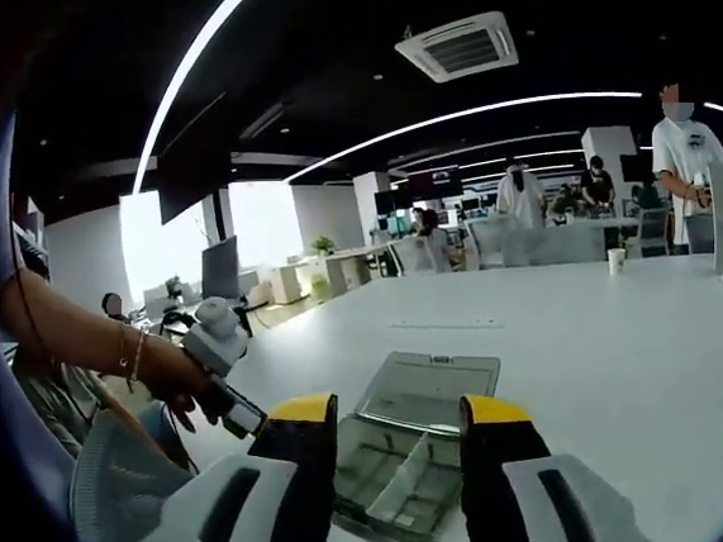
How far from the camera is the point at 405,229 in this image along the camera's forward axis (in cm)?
424.8

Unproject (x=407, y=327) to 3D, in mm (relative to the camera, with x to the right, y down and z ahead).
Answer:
(119, 148, 683)

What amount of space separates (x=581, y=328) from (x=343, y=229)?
5.718 meters

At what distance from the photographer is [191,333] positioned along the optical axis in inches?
9.48

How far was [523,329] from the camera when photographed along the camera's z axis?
1.592 ft

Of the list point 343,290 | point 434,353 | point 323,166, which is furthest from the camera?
point 323,166

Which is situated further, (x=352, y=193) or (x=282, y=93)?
(x=352, y=193)

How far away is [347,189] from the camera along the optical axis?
6106mm

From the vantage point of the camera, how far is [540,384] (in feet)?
0.992

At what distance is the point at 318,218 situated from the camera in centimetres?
557.4

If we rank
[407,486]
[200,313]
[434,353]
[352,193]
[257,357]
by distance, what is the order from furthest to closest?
[352,193], [257,357], [434,353], [200,313], [407,486]

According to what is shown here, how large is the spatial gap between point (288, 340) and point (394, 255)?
5.680ft

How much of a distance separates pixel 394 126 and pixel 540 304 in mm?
4246

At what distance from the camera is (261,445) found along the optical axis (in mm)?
65

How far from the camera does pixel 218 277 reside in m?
0.956

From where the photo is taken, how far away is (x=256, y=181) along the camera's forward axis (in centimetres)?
497.3

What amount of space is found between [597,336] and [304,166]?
5601 mm

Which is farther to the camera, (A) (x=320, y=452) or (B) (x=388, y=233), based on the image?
(B) (x=388, y=233)

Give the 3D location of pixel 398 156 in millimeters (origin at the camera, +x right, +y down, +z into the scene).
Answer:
(746, -2472, 5337)

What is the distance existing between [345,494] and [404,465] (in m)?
0.091

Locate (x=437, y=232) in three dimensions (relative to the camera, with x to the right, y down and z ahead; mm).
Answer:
(670, -346, 2286)

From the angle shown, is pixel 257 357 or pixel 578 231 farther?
pixel 578 231

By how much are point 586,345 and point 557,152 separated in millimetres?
6114
